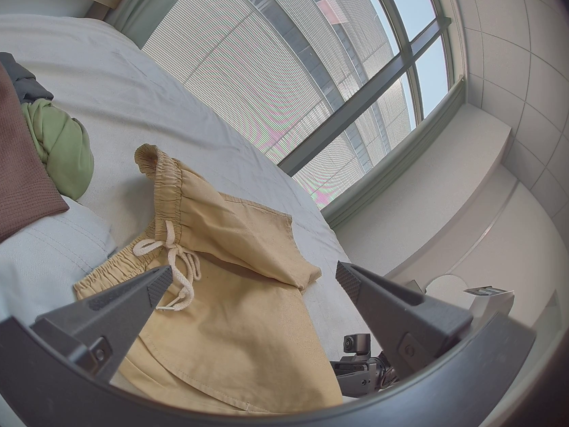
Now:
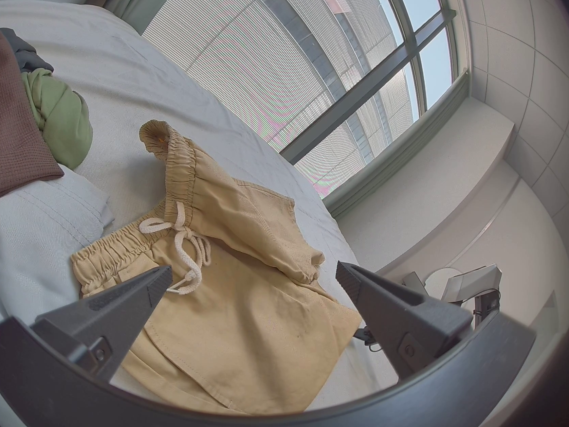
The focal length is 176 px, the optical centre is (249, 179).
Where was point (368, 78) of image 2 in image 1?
[366, 88]
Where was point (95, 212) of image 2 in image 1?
[100, 241]
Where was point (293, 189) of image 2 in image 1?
[291, 203]
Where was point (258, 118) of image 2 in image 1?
[257, 129]
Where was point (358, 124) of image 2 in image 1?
[355, 133]
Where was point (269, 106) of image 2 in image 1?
[267, 117]
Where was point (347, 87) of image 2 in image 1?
[344, 96]
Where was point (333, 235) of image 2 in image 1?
[331, 246]
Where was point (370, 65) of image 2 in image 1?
[367, 74]
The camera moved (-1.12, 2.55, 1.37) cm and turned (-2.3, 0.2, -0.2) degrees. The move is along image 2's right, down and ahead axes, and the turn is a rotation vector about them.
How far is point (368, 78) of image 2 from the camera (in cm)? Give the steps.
Match in image 1: (366, 88)
Lens distortion: too large to triangulate
Estimated depth ≈ 102.8 cm
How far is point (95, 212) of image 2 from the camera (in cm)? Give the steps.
Match in image 1: (100, 241)
Lens distortion: too large to triangulate
Estimated depth ≈ 11.9 cm
